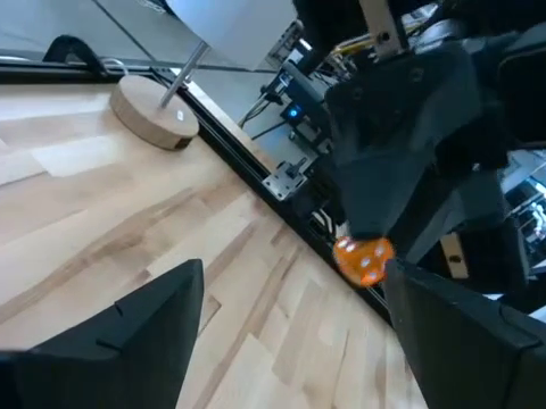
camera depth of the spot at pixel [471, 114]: 14.4 centimetres.
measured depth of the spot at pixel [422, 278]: 9.1 centimetres.
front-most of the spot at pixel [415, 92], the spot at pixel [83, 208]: The spot at pixel [415, 92].
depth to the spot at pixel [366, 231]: 11.7 centimetres.
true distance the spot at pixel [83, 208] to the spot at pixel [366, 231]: 34.3 centimetres.
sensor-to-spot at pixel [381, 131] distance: 15.0 centimetres.
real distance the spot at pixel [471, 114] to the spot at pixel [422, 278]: 8.5 centimetres.
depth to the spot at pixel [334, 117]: 16.3 centimetres.
